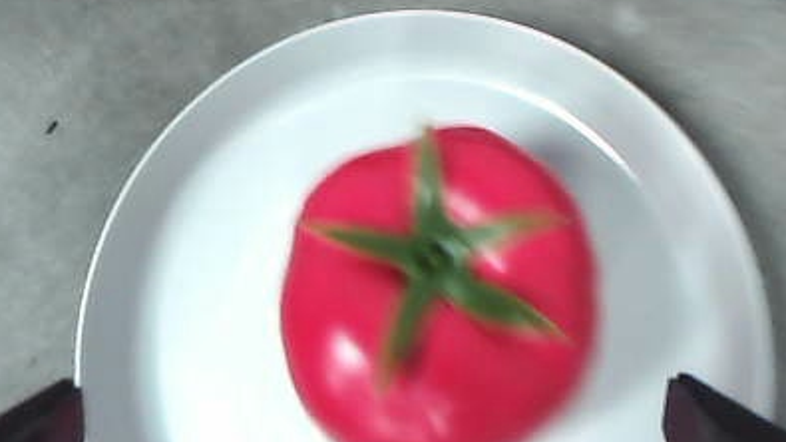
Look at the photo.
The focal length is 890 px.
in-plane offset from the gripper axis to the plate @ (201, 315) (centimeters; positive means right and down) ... -5.2, 6.0
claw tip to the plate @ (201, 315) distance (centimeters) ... 15.4
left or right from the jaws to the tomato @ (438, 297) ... right
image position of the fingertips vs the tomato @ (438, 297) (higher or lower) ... lower
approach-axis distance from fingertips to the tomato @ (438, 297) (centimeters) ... 6.8
